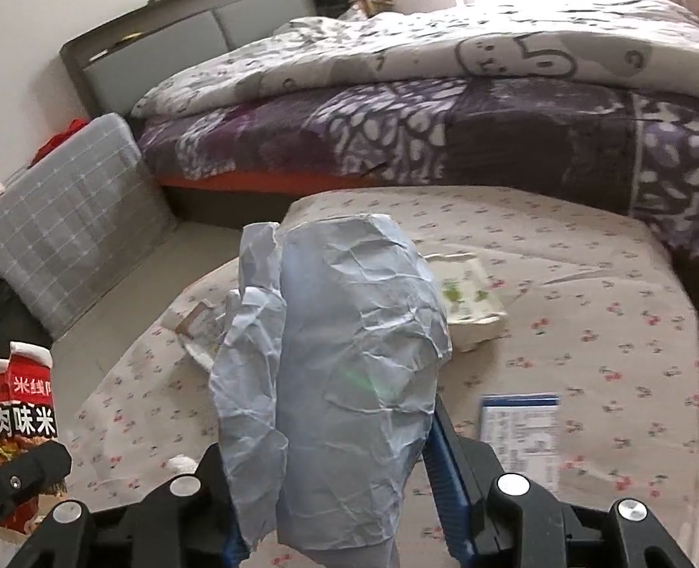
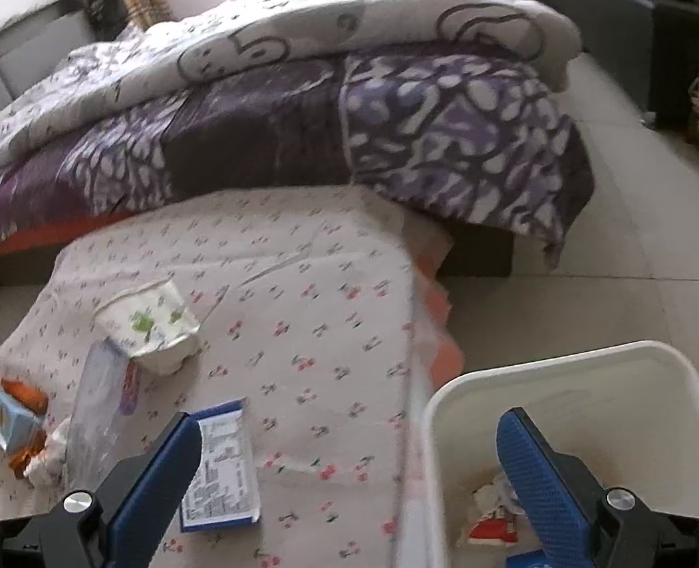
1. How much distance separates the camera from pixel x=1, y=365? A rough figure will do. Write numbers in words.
Forty centimetres
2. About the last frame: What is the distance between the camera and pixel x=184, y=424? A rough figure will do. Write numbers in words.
Ten centimetres
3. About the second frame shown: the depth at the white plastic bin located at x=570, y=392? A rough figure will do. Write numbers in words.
Twenty-nine centimetres
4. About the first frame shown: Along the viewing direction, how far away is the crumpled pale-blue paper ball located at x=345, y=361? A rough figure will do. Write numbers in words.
Nine centimetres
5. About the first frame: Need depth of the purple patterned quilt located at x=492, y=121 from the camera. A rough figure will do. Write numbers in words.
Fifty-one centimetres
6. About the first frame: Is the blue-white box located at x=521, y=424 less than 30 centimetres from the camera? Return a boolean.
True
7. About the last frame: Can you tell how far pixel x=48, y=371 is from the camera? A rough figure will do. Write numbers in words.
Thirty-seven centimetres
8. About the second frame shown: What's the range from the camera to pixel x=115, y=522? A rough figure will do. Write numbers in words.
Six centimetres
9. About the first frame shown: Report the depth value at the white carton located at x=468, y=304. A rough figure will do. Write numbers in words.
Thirty-four centimetres
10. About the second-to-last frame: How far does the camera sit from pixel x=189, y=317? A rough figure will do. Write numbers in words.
Forty-three centimetres
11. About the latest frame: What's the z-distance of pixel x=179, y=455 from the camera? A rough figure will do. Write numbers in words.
Nine centimetres
